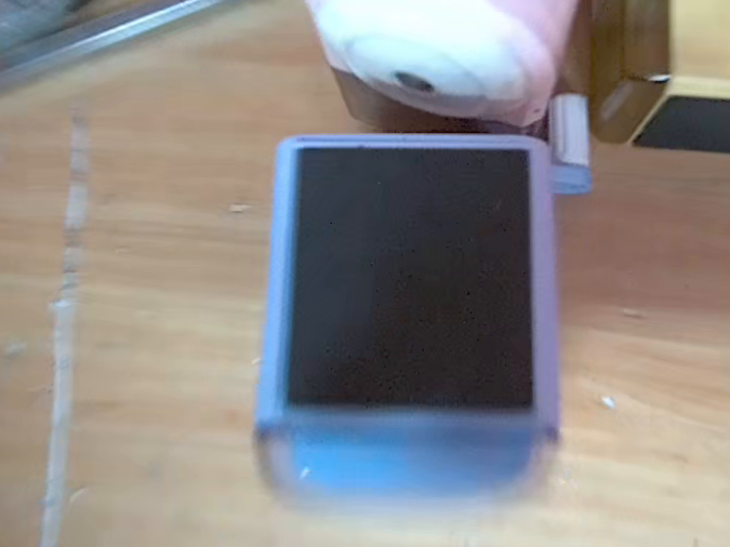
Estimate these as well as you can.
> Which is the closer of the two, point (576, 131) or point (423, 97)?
point (423, 97)
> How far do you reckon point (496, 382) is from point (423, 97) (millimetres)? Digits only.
62
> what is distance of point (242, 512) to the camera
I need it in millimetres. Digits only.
207
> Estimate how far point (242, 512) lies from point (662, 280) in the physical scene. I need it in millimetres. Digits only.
130
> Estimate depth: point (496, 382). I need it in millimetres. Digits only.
125
